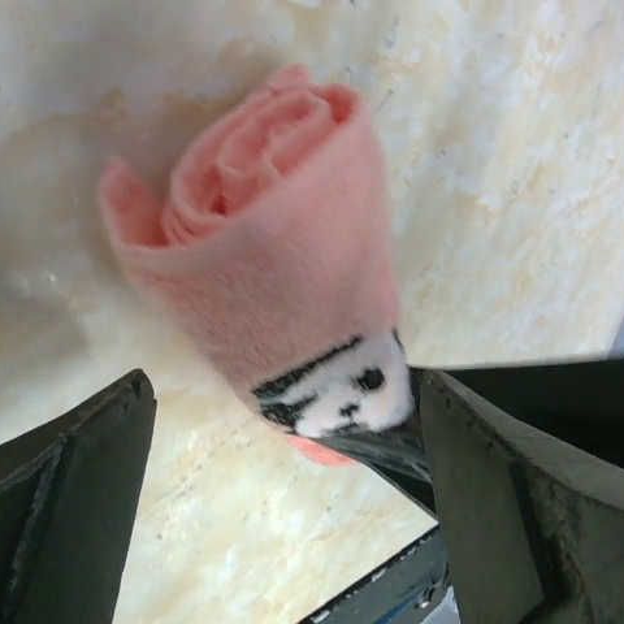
From fingertips to the towel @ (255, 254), what's the distance? -> Approx. 4.3 cm.
